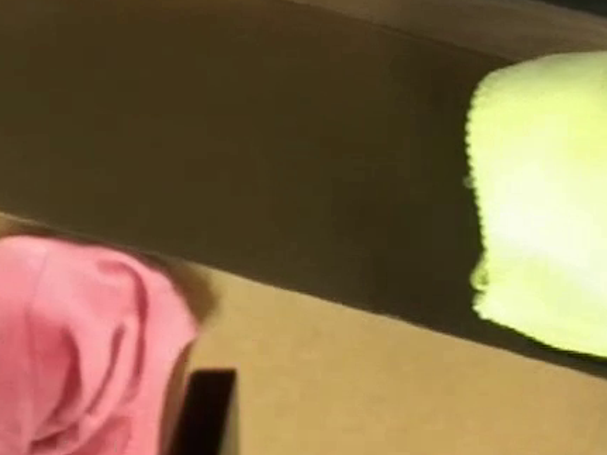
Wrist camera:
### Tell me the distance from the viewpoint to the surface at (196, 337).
I'd say 16.0 inches.

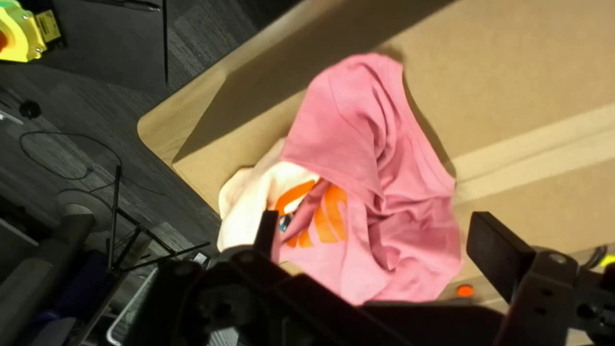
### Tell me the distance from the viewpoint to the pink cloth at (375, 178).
I'd say 12.4 inches.

